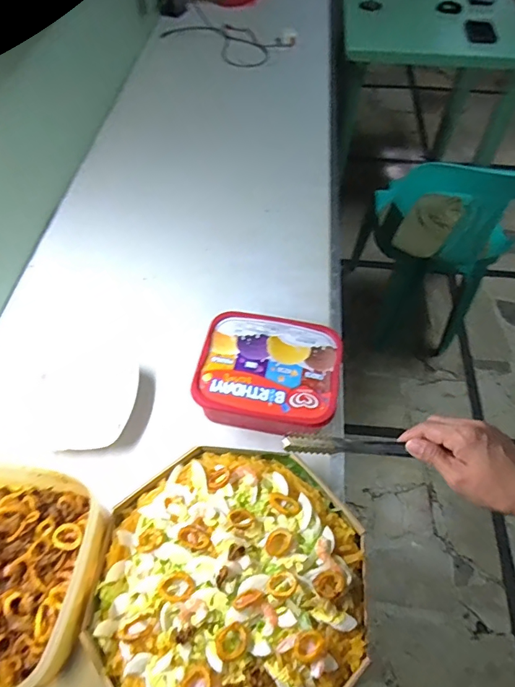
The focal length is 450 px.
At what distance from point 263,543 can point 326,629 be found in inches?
4.18

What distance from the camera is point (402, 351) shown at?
5.158 feet

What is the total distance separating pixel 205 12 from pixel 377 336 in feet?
3.957

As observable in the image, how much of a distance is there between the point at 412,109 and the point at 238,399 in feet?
8.210

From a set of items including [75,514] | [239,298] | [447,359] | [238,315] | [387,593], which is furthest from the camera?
[447,359]

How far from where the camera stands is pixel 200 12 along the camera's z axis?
1461 millimetres

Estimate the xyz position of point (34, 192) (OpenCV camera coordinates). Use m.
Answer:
(-0.495, -0.335, 1.011)

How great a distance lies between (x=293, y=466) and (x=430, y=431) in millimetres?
209

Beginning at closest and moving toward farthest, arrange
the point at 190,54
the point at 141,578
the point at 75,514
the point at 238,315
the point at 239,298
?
the point at 141,578 < the point at 75,514 < the point at 238,315 < the point at 239,298 < the point at 190,54

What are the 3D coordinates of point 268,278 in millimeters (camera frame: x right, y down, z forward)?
(20, -121, 851)

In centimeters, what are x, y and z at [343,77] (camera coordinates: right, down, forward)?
(26.8, -83.1, 141.9)

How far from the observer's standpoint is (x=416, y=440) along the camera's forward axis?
0.442 m

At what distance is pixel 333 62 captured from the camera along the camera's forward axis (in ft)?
4.465

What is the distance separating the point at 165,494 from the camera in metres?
0.552

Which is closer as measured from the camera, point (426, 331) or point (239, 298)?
point (239, 298)

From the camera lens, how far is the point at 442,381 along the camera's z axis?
1527 mm

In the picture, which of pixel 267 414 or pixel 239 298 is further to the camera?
pixel 239 298

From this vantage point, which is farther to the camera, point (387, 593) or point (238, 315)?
point (387, 593)

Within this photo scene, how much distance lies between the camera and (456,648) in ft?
3.638

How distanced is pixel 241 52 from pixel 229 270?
2.765ft

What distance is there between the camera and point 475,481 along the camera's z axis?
0.394 meters

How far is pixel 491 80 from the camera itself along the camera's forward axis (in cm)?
221.4

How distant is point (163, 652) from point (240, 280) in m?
0.579
